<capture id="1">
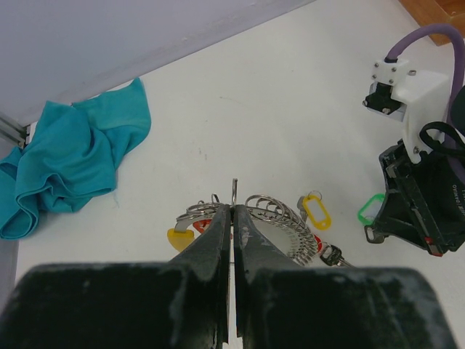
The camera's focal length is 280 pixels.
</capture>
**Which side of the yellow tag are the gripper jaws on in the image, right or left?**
left

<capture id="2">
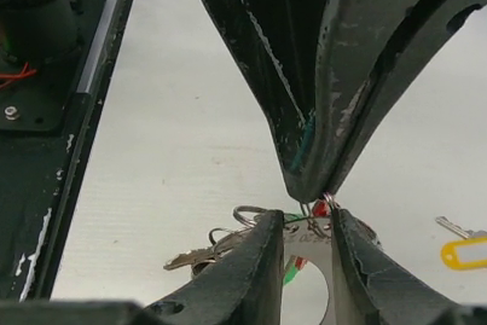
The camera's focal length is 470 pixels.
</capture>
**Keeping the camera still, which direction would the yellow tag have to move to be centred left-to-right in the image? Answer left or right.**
left

